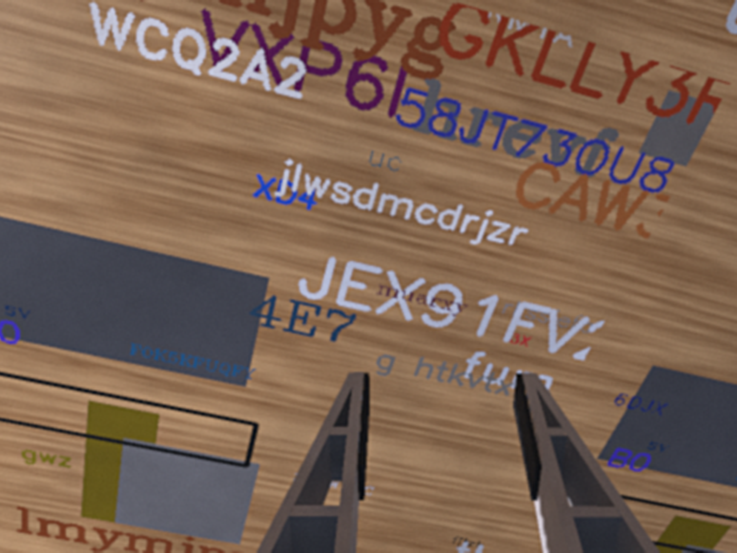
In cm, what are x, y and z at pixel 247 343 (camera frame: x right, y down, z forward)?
(-6.1, 3.4, 37.8)

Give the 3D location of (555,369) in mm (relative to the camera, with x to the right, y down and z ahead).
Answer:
(97, 48, 380)

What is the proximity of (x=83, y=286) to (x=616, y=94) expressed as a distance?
0.26m

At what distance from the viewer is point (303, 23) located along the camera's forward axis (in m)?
0.29

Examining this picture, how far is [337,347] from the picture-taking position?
37.7 centimetres

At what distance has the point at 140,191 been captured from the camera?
13.11 inches

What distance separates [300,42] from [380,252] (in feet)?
0.33

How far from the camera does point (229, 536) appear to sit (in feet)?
1.51

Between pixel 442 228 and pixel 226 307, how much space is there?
11.4 centimetres

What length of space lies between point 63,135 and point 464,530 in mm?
314

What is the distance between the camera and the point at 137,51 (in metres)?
0.30

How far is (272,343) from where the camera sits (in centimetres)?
37.7

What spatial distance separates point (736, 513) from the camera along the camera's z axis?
0.43 m

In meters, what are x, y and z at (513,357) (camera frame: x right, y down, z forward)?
(0.074, 0.041, 0.376)

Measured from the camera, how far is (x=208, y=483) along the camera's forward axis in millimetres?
435

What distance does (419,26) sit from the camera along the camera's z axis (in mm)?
289
